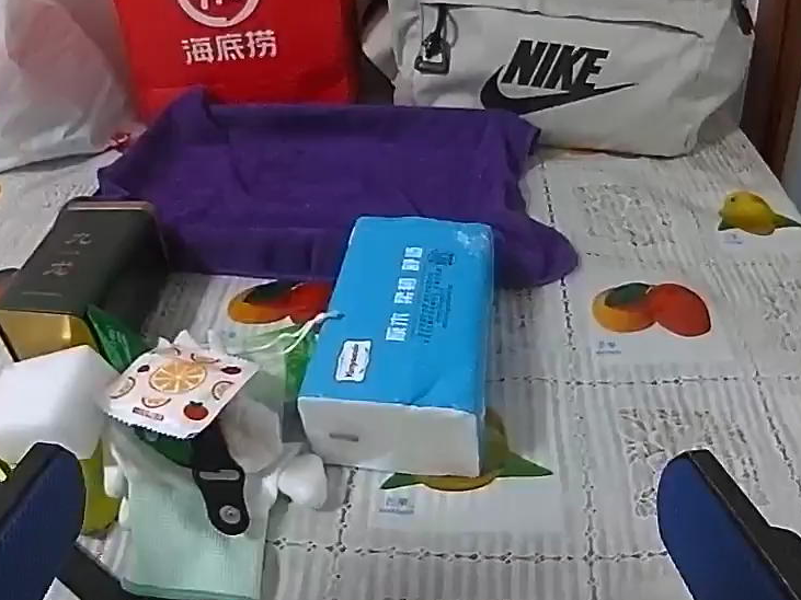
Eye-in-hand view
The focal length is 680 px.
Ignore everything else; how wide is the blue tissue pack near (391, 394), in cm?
8.8
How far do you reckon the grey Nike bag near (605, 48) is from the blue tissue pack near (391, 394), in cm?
39.9
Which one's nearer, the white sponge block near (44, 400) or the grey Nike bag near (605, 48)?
white sponge block
